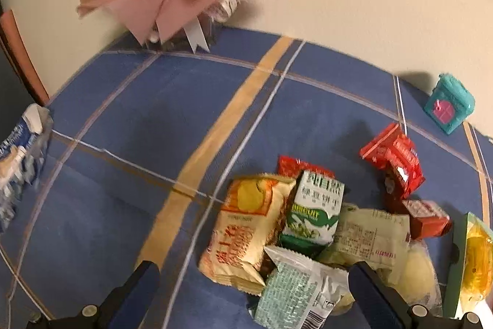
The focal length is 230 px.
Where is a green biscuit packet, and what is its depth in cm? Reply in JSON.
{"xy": [314, 214], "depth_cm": 17.5}
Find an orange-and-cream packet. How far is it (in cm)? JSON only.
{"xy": [246, 233], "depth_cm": 16.1}
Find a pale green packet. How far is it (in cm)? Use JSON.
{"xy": [298, 302], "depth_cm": 13.9}
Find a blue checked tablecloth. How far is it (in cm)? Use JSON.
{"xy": [114, 152], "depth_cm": 23.7}
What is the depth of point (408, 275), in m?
0.156
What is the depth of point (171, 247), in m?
0.195
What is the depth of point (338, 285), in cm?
13.7
